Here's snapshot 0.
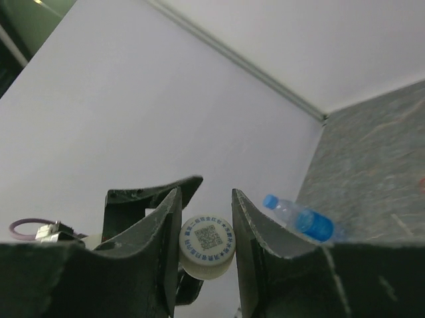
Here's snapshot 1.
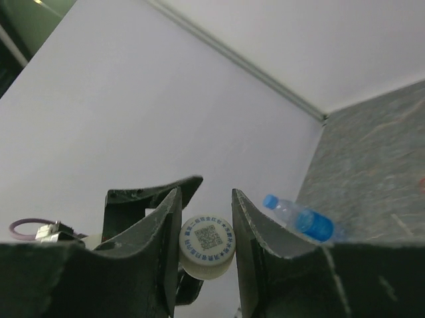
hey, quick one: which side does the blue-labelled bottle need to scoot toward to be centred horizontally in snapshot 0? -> left
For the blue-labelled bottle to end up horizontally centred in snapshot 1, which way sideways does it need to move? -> left
